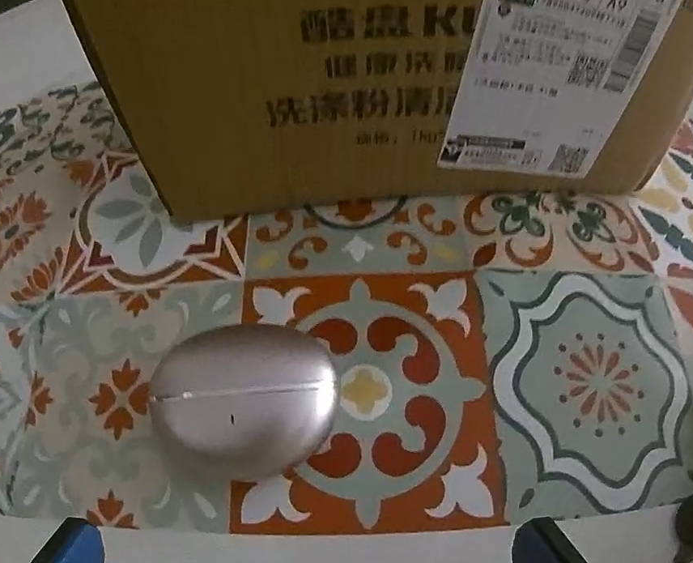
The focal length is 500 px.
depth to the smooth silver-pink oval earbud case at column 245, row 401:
0.15 metres
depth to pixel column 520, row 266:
0.20 metres
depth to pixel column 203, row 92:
0.16 metres
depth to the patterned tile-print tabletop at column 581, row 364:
0.18 metres
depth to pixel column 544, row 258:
0.21 metres
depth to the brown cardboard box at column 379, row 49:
0.16 metres
